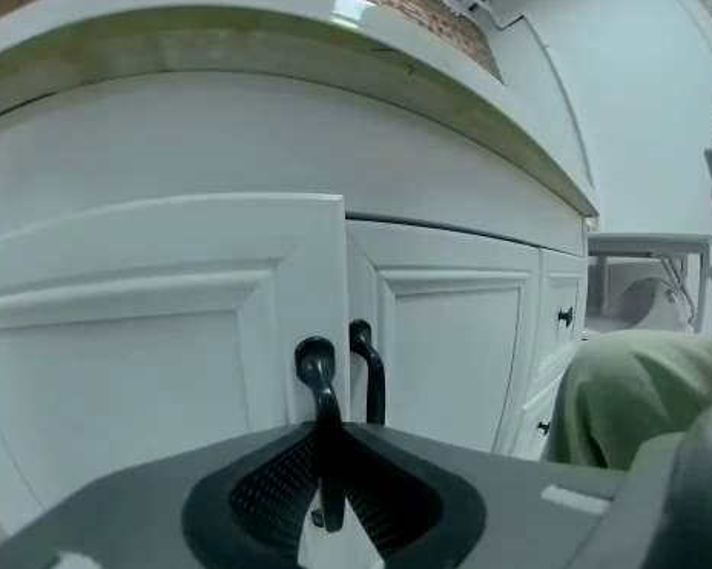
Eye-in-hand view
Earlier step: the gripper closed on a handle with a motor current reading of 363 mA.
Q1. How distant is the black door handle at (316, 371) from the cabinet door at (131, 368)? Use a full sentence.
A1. The distance of the cabinet door at (131, 368) from the black door handle at (316, 371) is about 11.5 cm.

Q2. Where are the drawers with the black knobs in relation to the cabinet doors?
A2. The drawers are to the right of the cabinet doors.

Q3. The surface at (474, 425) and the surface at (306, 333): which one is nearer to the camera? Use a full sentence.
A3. Weighing the surface at (474, 425) against the surface at (306, 333) for camera distance, the nearer is the surface at (306, 333).

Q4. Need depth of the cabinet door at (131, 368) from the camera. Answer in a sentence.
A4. The camera's distance to the cabinet door at (131, 368) comes out to 9.6 cm.

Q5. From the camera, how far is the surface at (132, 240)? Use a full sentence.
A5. The surface at (132, 240) lies at roughly 9.8 cm from the camera.

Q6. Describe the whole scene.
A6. A white cabinet with panelled doors, black handles and a light countertop fills most of the view. A gray gripper with dark fingers is at the handle of the left door. On the right are small drawers with black knobs, part of someone's leg in green fabric, and a pale wall behind.

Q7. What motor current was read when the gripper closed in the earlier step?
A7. 363 mA

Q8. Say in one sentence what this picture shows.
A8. A gripper is at the black handle of a white cabinet door, with a second door and drawers to the right.

